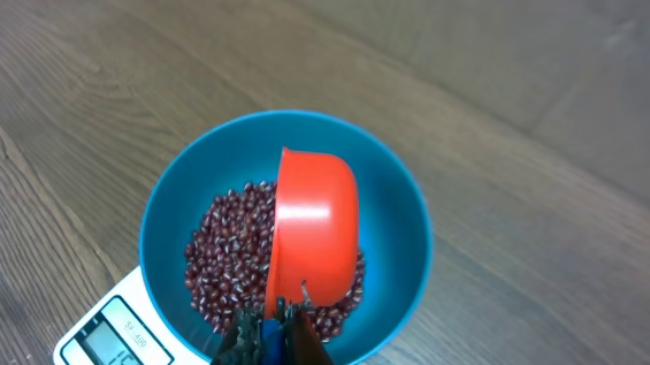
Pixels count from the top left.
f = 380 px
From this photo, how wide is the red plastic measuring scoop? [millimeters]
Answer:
about 30 mm
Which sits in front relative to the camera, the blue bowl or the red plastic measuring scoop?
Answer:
the red plastic measuring scoop
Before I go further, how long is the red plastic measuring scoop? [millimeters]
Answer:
about 52 mm
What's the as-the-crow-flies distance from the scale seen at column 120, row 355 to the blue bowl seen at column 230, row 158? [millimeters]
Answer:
about 158 mm
